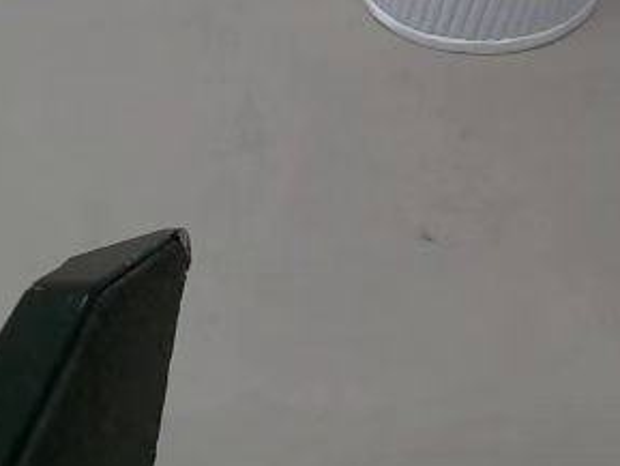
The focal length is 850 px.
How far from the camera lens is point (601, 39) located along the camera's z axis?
235 millimetres

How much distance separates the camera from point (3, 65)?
0.248 m

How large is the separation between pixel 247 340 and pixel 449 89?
0.302 ft

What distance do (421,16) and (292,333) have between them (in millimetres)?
104

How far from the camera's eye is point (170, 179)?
21.3 centimetres

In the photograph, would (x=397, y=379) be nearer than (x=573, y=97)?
Yes

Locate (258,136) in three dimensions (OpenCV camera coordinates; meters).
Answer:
(-0.013, -0.025, 0.220)

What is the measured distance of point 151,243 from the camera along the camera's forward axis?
9.6cm

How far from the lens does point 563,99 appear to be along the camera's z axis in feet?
0.722

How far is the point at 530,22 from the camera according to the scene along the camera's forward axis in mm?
229

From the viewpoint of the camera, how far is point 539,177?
203 mm

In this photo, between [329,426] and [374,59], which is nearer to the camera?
[329,426]

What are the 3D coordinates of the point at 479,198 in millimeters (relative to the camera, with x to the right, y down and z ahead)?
(41, -8, 200)

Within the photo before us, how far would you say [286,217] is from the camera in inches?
7.91

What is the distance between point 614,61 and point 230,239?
118 millimetres

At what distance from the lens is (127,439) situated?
0.082 meters

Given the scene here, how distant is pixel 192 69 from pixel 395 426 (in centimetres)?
12.3

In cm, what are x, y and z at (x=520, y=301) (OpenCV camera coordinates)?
(4.6, 1.5, 18.0)

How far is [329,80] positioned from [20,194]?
0.084 m
